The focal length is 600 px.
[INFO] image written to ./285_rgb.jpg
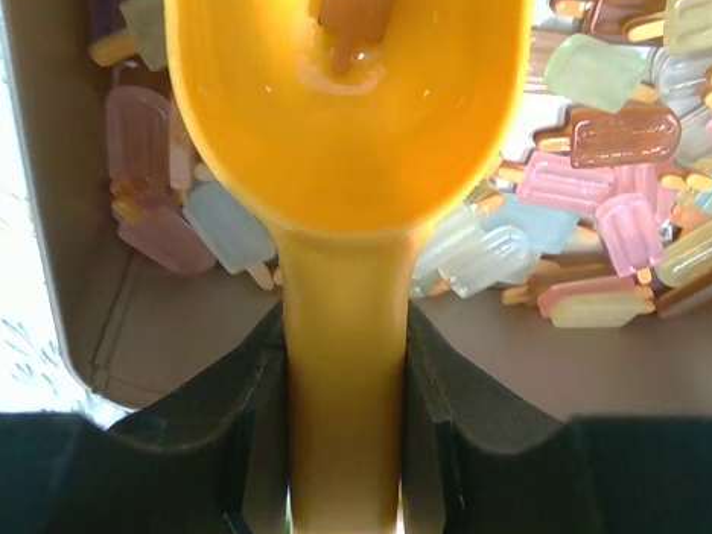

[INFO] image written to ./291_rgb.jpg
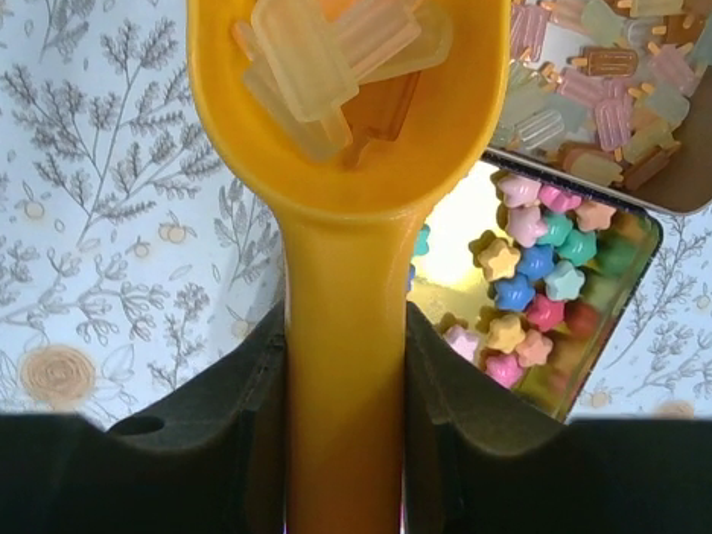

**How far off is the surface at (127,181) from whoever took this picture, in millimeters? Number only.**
296

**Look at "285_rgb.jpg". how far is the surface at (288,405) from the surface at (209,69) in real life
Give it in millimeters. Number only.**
62

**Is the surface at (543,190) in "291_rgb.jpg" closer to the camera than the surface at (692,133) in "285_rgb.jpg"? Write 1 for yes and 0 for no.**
0

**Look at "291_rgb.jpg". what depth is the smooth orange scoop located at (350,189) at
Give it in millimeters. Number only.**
105

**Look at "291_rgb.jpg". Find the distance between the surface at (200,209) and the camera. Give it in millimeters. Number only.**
308

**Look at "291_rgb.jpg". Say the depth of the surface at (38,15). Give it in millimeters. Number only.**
259

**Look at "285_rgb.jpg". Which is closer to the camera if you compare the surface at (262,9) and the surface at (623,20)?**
surface at (262,9)

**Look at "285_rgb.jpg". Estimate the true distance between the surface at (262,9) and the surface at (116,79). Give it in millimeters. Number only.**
46

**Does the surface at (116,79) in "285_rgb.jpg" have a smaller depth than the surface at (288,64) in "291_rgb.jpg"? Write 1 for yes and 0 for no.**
0

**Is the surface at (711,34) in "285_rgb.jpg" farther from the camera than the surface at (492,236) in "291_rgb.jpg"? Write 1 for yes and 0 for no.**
0

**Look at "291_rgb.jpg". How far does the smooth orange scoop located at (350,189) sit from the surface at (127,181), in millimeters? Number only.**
224

